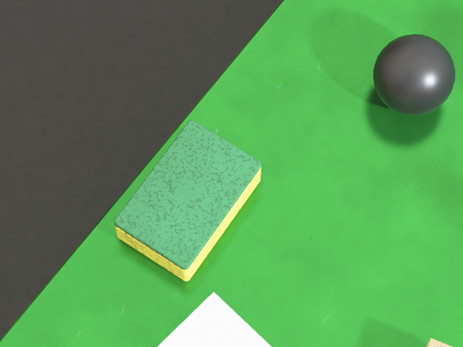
Input: What's the length of the vector from pixel x=396, y=109 to pixel x=213, y=181 in m? Roughly is fine.
Output: Roughly 0.16 m in a straight line.
Input: What's the length of the vector from the ball at pixel x=414, y=74 to the sponge at pixel x=188, y=199 in m? Roughly is fine.
Output: Roughly 0.20 m in a straight line.
Input: What's the length of the vector from pixel x=346, y=40 to pixel x=1, y=290 in m? Roughly is fine.
Output: Roughly 0.82 m in a straight line.
Input: What's the length of the vector from pixel x=241, y=170 to pixel x=189, y=264 in m? Roughly is fine.
Output: Roughly 0.09 m in a straight line.
Input: Is the ball at pixel x=414, y=74 nearer than 0.66 m to the camera or not? Write 1 for yes and 0 for no.
Output: 0
Input: Camera-to-sponge at pixel x=188, y=199 range in m? Roughly is fine.
Output: The sponge at pixel x=188, y=199 sits about 1.01 m away.
Input: How far away from the viewer does pixel x=396, y=109 sit in m? Roughly is fine.
Output: It's roughly 1.05 m from the lens.
